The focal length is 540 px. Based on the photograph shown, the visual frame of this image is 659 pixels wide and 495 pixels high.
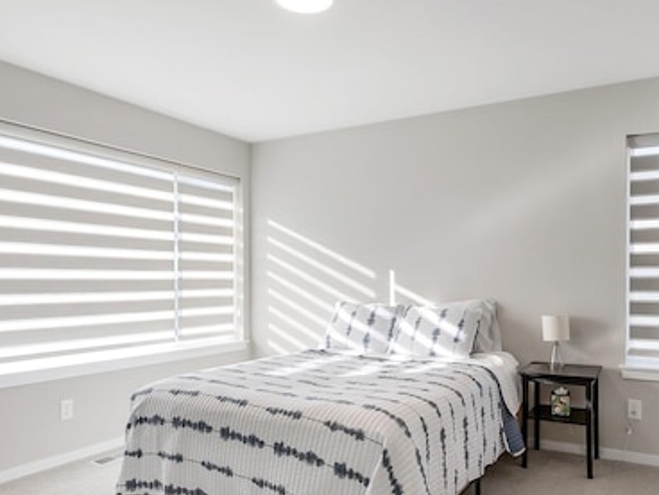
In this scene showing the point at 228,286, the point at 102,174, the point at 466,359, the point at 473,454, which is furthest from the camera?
the point at 228,286

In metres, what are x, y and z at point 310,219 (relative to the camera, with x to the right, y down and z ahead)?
(-0.14, -0.23, 4.77)

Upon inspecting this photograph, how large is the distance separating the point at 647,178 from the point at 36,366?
4.10 m

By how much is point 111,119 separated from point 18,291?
4.39 ft

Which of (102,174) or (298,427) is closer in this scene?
(298,427)

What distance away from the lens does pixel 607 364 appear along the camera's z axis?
131 inches

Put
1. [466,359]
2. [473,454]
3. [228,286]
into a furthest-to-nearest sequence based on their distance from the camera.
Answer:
[228,286], [466,359], [473,454]

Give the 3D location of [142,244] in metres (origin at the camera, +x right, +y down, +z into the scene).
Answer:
(-1.39, -0.01, 4.24)

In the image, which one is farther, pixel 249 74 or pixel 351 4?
pixel 249 74

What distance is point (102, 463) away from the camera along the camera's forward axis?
3527mm

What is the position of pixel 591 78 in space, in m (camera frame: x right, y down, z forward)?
(1.68, -1.07, 3.36)

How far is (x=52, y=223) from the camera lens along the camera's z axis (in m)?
3.68

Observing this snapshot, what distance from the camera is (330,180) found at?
4.68 metres

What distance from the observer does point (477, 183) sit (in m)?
3.93

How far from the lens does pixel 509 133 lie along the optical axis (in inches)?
150

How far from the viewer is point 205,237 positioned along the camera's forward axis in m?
4.79

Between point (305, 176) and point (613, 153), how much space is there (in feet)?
8.21

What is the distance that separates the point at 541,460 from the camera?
130 inches

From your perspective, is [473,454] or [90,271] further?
[90,271]

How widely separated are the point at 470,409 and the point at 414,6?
1.98m

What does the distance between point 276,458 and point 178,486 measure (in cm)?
63

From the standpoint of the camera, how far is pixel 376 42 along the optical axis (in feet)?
9.78

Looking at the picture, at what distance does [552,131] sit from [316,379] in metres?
2.33
